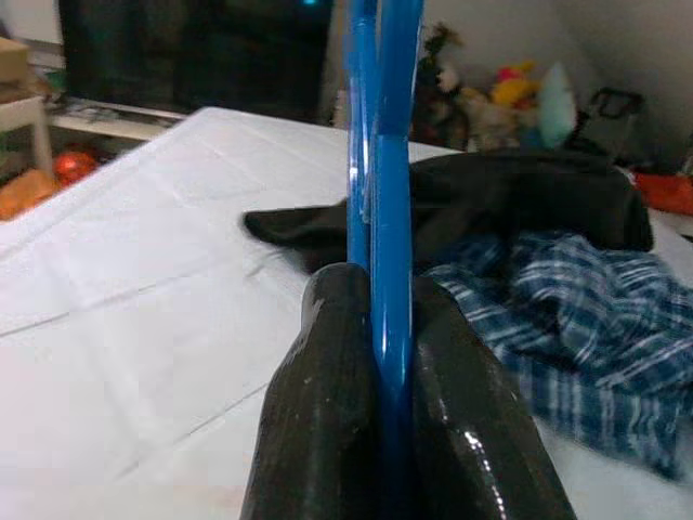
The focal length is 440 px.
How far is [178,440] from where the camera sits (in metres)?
0.197

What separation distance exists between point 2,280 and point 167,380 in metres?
0.135

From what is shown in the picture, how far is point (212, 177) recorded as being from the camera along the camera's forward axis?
1.627 feet

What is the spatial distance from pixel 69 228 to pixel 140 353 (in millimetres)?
162

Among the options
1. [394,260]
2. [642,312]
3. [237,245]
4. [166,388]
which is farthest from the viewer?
[237,245]

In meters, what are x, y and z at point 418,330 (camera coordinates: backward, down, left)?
(-0.071, 0.012, -0.011)

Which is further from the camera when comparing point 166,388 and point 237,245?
point 237,245

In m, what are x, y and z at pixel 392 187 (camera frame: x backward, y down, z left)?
(-0.082, -0.013, -0.008)

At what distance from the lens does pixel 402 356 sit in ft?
0.222

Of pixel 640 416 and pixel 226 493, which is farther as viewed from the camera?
pixel 640 416

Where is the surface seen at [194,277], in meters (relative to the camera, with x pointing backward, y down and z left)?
(-0.311, 0.014, 0.110)

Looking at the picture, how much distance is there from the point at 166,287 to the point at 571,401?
0.843 ft

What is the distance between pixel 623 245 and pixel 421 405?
348 millimetres

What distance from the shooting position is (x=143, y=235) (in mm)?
350

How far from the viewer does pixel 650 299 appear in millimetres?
272

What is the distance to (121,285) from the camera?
287mm

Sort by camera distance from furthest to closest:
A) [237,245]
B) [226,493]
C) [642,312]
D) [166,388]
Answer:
[237,245], [642,312], [166,388], [226,493]

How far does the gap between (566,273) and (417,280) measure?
209 mm

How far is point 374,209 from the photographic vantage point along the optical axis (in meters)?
0.080

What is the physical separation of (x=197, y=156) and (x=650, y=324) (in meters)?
0.502

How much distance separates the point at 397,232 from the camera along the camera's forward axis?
0.076 meters

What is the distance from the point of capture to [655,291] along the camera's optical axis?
278 mm
